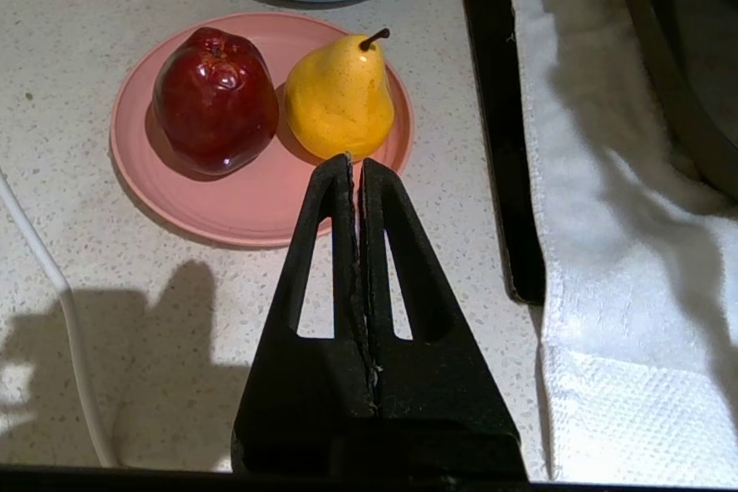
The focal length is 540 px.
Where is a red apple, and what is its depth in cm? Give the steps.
Position in the image: (215, 104)
Edges: (184, 42), (249, 161)
Span in the image = sqrt((249 - 184)^2 + (161 - 42)^2) = 136 px
Real span ≈ 7.6 cm
Distance from the camera = focal length * real span / span in the image = 540 * 7.6 / 136 = 30.2 cm
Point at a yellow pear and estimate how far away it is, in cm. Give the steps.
Position in the image: (337, 92)
Edges: (285, 99), (389, 92)
Span in the image = sqrt((389 - 285)^2 + (99 - 92)^2) = 104 px
Real span ≈ 6.4 cm
Distance from the camera = focal length * real span / span in the image = 540 * 6.4 / 104 = 33.2 cm
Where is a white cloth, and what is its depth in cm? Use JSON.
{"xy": [683, 324], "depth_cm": 30.8}
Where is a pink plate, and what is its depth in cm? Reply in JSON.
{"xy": [237, 208], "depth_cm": 33.5}
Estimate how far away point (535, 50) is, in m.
0.435
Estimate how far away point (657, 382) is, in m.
0.293
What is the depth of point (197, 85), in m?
0.288
